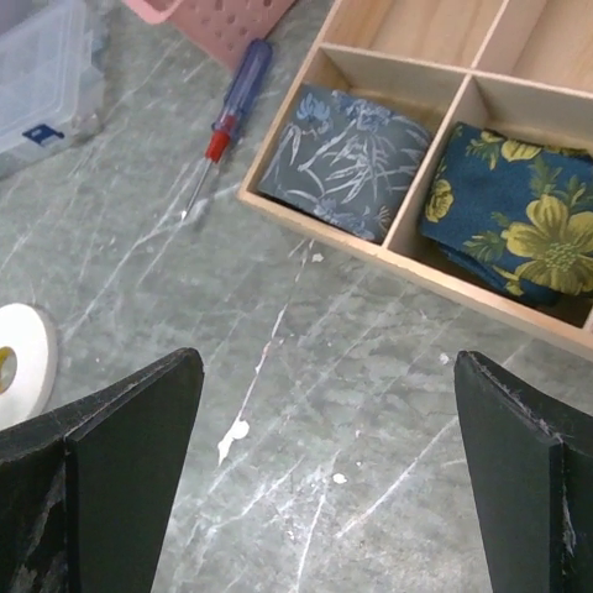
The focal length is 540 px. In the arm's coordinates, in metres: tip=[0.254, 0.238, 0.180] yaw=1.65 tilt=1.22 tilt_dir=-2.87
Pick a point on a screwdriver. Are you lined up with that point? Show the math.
Screwdriver: at (245, 85)
Where the gripper would land if lowered straight down: (477, 410)
Gap right in the picture: about -0.158 m
Gap up in the picture: about 0.249 m
Picture right, in the arm's axes = (cos(yaw), sin(yaw)) = (cos(1.65), sin(1.65)) = (-0.079, 0.997)
Picture up, in the arm's axes = (-sin(yaw), cos(yaw)) = (-0.997, -0.079)
Move = gap right * picture right + gap up * picture up = -0.158 * (-0.079, 0.997) + 0.249 * (-0.997, -0.079) = (-0.236, -0.177) m
Target = tip + move = (0.254, 0.238) + (-0.236, -0.177) = (0.018, 0.061) m
Distance to move = sqrt((-0.236)^2 + (-0.177)^2) = 0.295 m
Lined up (within 0.02 m)? 0.295 >= 0.02, so no
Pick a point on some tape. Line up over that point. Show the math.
Tape: at (12, 340)
Where the gripper would land if lowered straight down: (477, 410)
Gap right in the picture: about -0.402 m
Gap up in the picture: about 0.072 m
Picture right, in the arm's axes = (cos(yaw), sin(yaw)) = (cos(1.65), sin(1.65)) = (-0.079, 0.997)
Picture up, in the arm's axes = (-sin(yaw), cos(yaw)) = (-0.997, -0.079)
Move = gap right * picture right + gap up * picture up = -0.402 * (-0.079, 0.997) + 0.072 * (-0.997, -0.079) = (-0.040, -0.406) m
Target = tip + move = (0.254, 0.238) + (-0.040, -0.406) = (0.214, -0.168) m
Distance to move = sqrt((-0.040)^2 + (-0.406)^2) = 0.408 m
Lined up before the move (within 0.02 m)? 0.408 >= 0.02, so no
